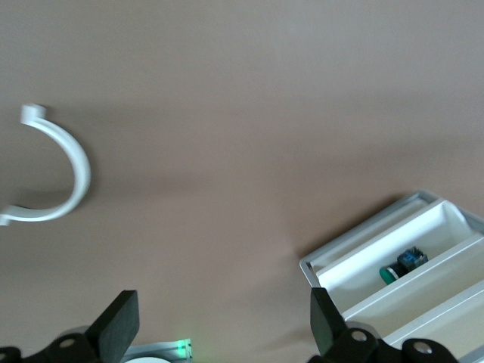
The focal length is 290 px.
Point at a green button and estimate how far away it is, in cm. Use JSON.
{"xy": [400, 267], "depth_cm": 50.1}
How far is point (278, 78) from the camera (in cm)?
44.7
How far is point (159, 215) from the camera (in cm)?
50.1
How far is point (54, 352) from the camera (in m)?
0.10
